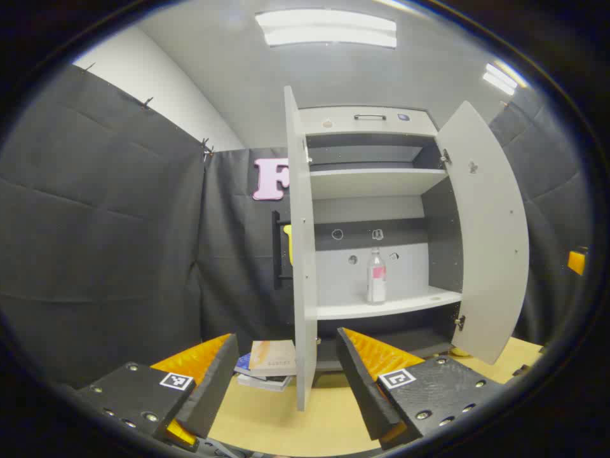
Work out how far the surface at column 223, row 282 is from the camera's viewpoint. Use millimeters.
about 515 mm
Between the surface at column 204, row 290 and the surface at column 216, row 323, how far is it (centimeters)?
about 12.0 cm
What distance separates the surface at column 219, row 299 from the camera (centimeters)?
about 50.7 cm
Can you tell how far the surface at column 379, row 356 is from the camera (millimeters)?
about 91 mm
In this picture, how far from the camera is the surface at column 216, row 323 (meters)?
about 0.497 m
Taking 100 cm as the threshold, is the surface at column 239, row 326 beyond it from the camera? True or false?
false
